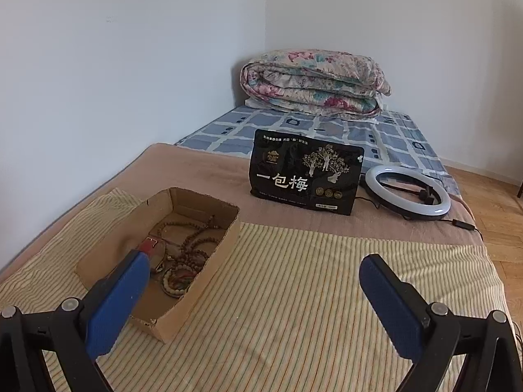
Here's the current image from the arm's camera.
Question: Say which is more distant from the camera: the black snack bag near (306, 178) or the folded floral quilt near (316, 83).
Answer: folded floral quilt

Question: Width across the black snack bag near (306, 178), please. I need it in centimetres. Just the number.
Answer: 14.9

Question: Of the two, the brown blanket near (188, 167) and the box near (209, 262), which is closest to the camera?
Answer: box

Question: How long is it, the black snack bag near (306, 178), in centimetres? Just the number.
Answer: 23.7

